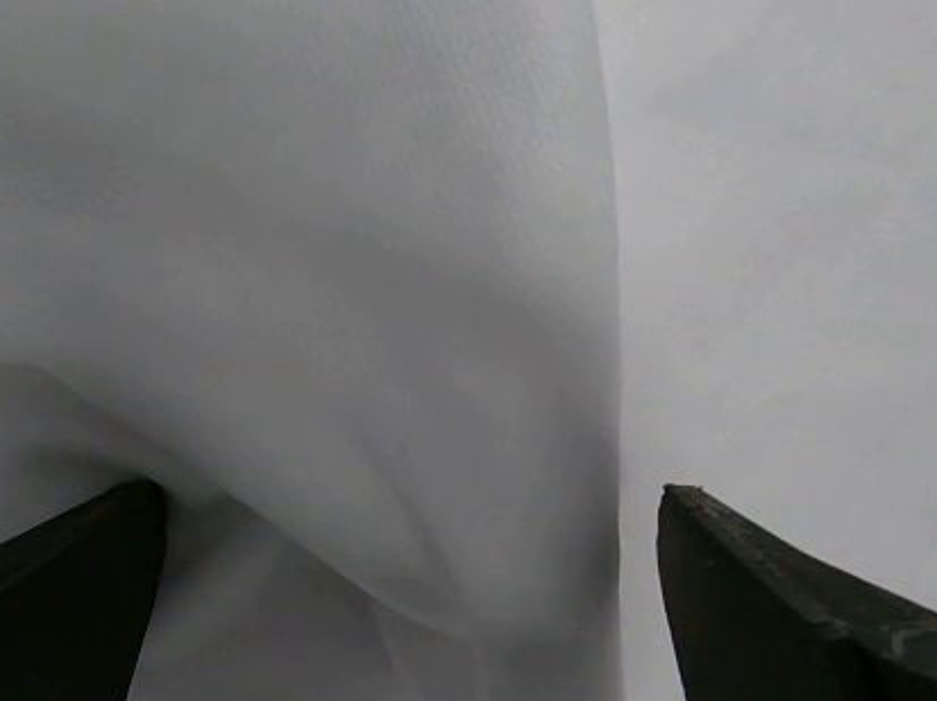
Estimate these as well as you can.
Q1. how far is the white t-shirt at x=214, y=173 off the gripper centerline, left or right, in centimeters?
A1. left 2.7 centimeters

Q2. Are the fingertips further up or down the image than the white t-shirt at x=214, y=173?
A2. down

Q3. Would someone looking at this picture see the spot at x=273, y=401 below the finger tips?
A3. no

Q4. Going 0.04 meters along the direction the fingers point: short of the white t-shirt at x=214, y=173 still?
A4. no

